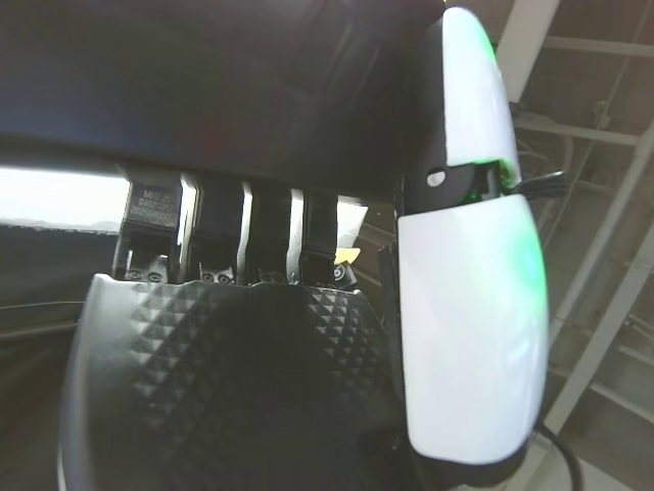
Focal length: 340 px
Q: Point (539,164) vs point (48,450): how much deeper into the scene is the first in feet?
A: 5.2
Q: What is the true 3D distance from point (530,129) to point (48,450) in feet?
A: 7.9
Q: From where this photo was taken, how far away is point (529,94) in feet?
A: 6.5
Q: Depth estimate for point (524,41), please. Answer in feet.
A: 5.4
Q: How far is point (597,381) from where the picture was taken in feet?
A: 7.2
